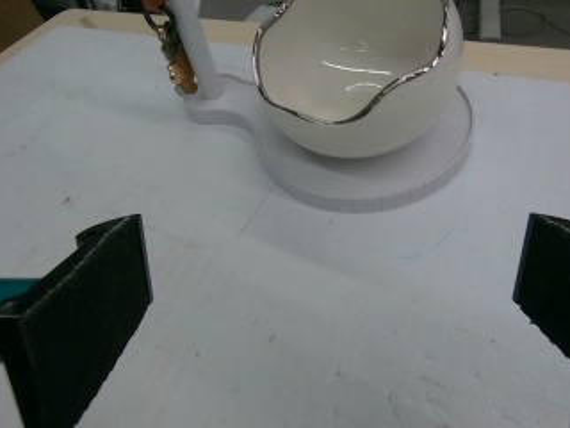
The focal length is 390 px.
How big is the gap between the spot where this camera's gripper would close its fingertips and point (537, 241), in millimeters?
53

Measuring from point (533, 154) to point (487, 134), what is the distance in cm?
3.5

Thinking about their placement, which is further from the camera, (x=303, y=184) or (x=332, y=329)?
(x=303, y=184)

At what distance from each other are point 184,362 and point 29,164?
27.2 centimetres

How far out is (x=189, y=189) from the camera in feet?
1.023

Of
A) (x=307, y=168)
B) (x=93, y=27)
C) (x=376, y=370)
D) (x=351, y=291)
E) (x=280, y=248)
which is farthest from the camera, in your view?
(x=93, y=27)

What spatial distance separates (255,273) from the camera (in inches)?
10.00

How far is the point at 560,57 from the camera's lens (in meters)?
0.349

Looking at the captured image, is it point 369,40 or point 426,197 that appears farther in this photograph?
point 369,40

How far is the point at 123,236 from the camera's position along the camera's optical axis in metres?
0.080

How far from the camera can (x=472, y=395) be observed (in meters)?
0.189

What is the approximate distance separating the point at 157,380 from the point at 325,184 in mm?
162

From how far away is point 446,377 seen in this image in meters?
0.197

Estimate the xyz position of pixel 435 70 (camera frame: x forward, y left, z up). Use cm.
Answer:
(20.8, -8.2, 7.8)

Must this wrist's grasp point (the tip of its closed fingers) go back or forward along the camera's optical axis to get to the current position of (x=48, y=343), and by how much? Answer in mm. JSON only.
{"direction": "back", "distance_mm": 54}

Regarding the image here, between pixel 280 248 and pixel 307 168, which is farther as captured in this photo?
pixel 307 168

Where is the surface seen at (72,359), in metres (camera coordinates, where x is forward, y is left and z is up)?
(0.064, 0.035, -0.024)

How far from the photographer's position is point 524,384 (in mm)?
188

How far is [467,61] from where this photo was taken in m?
0.361

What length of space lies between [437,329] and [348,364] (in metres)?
0.053

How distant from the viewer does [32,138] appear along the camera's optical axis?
40.0 cm

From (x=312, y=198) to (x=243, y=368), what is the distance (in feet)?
0.393

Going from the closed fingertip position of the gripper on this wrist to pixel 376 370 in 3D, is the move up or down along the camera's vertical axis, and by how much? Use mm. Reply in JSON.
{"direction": "down", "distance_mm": 77}

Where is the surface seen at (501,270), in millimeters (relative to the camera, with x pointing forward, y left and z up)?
(224, -127, -33)

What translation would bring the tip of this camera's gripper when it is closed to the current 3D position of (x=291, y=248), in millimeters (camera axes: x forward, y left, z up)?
(148, 6, -17)

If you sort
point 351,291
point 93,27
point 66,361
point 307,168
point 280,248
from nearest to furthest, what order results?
1. point 66,361
2. point 351,291
3. point 280,248
4. point 307,168
5. point 93,27

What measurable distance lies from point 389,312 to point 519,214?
0.354 ft
